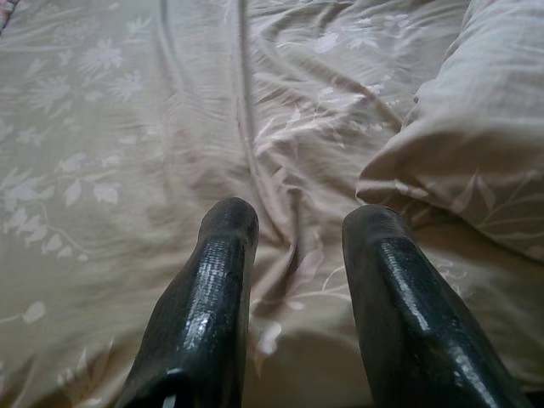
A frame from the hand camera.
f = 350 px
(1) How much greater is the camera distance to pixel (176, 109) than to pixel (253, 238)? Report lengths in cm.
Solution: About 35.3 cm.
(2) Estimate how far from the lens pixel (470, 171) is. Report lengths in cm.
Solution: About 27.1 cm.
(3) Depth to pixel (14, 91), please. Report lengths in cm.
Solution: About 49.8 cm.
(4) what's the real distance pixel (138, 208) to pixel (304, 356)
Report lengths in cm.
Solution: About 22.7 cm.
